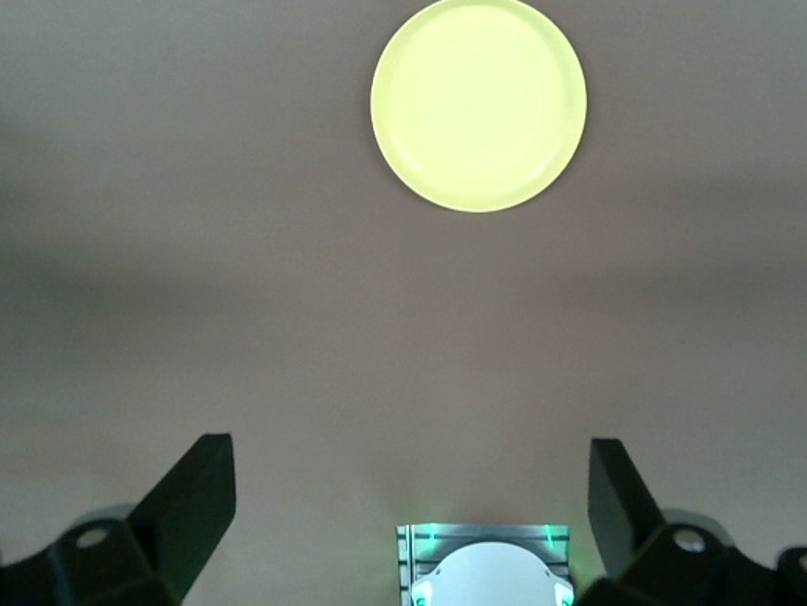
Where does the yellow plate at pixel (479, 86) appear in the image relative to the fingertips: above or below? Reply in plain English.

The yellow plate at pixel (479, 86) appears above the fingertips in the image.

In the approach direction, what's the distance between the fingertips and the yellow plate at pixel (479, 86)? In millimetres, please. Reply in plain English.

I'd say 378 millimeters.

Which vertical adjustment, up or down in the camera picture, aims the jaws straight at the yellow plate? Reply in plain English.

That's a move up.

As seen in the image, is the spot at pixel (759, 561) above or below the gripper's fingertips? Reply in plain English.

In the image, the spot at pixel (759, 561) is below the gripper's fingertips.

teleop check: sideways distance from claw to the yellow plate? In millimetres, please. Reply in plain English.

33 millimeters to the right.

